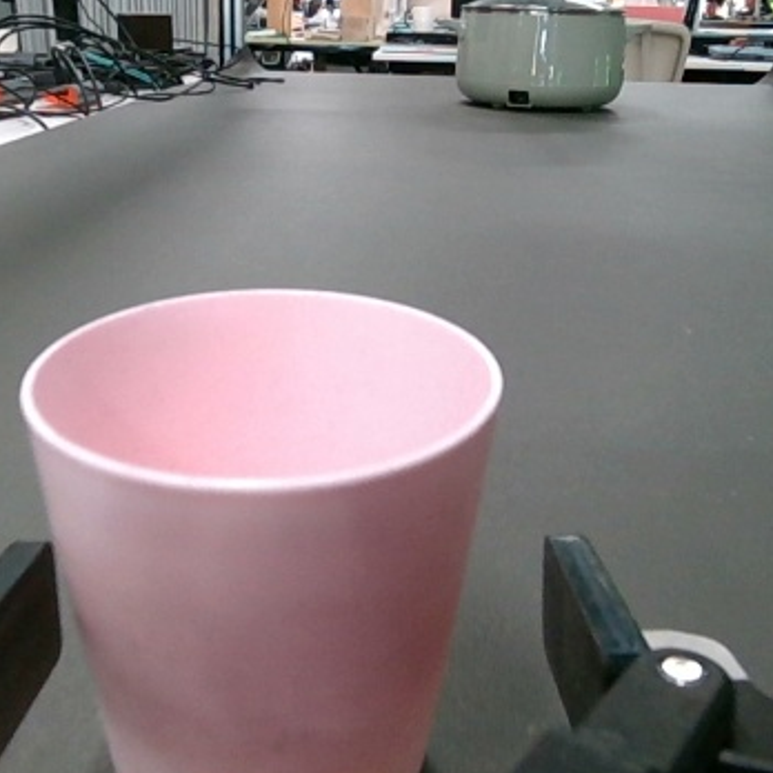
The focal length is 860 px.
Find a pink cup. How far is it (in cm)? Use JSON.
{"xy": [260, 458], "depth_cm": 17.1}
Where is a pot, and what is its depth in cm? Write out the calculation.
Location: (538, 47)
Edge pixels: (460, 38), (625, 38)
Size in pixels = 625 - 460 = 165 px
True size ~ 23.3 cm
Distance from the camera = focal length * true size / size in pixels = 860 * 23.3 / 165 = 121.4 cm
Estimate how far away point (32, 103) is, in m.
1.205
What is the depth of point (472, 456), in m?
0.119
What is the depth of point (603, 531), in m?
0.232
